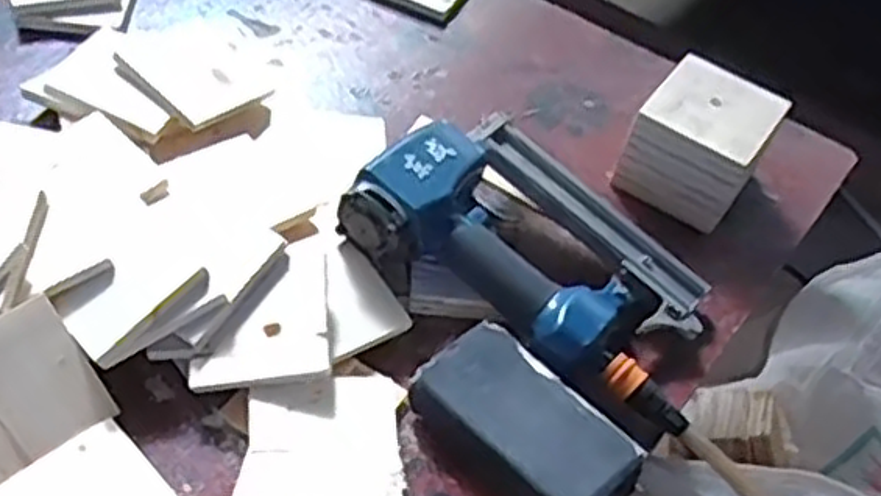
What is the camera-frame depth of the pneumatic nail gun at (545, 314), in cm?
63.4
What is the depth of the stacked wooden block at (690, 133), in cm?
71.4
